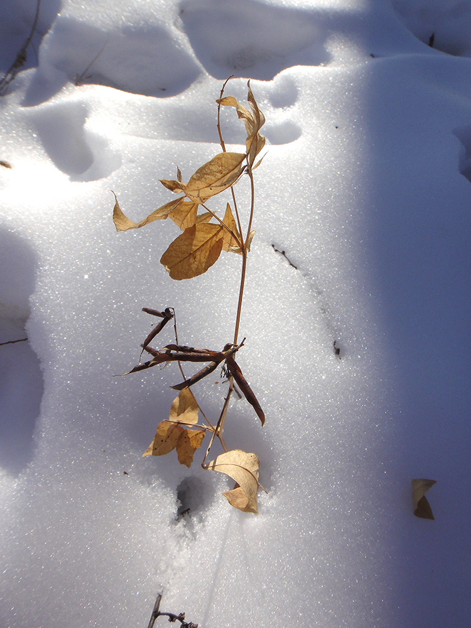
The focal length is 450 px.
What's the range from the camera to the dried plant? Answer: The z-distance from the camera to the dried plant is 24.8 centimeters.
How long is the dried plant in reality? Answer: The true length of the dried plant, not its pixel size, is 23.4 centimeters.
